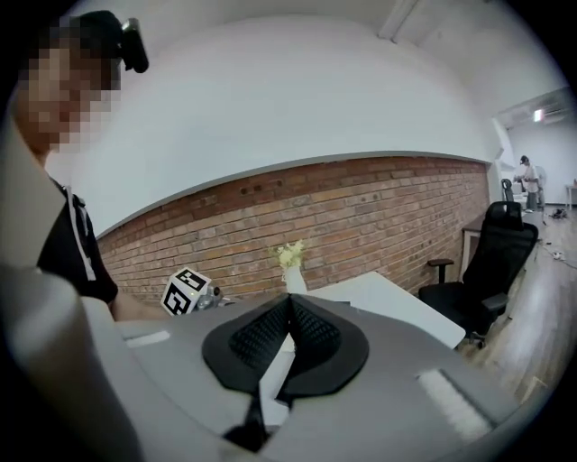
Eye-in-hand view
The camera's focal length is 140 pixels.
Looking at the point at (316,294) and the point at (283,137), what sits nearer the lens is the point at (283,137).
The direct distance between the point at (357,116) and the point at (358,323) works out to 82.4 centimeters.
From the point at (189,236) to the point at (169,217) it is 18.7 centimeters.
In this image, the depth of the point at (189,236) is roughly 68.0 centimeters.
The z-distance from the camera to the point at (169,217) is 66.2 centimeters.
